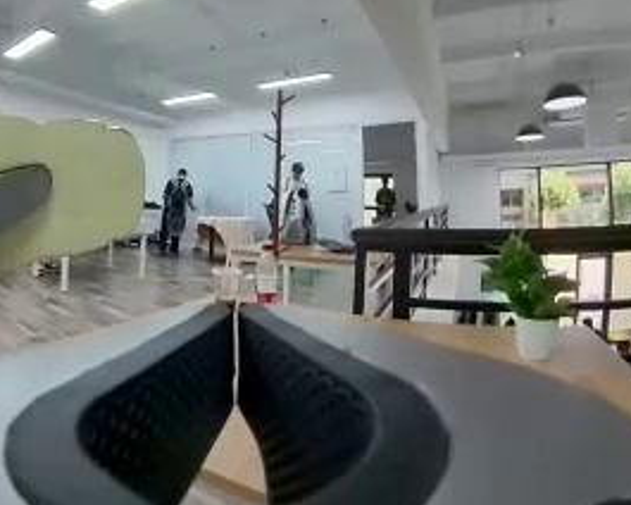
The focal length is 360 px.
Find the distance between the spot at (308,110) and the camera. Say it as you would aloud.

Five hundred ninety-three centimetres

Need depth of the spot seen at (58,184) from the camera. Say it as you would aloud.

Nineteen centimetres

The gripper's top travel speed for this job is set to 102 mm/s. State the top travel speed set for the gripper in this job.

The top travel speed is set to 102 mm/s.

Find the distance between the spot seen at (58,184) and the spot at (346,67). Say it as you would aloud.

Six hundred thirty-five centimetres

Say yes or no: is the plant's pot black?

No, the plant's pot is white.

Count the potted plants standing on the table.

One potted plant

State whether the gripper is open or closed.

Closed, fingertips together

